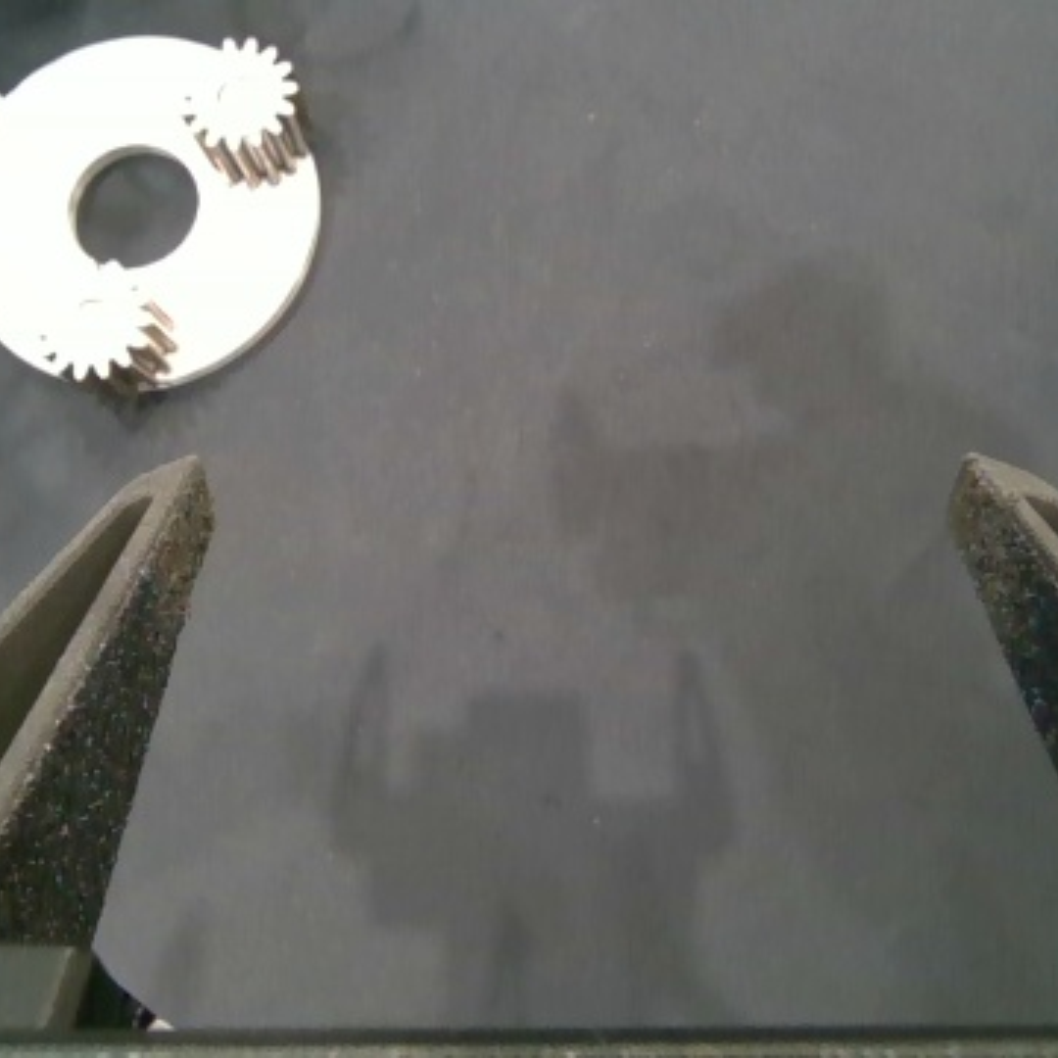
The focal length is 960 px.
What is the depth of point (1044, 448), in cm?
33.4
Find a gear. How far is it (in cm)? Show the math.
Pixel: (239, 119)
Opposite edges: (188, 121), (296, 104)
Size in pixels = √((296 − 188)² + (121 − 104)²) = 109 px
Real size ≈ 3.9 cm
Depth = focal length × real size / size in pixels = 960 × 3.9 / 109 = 34.3 cm
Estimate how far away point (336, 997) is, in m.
0.318
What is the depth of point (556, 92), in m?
0.361
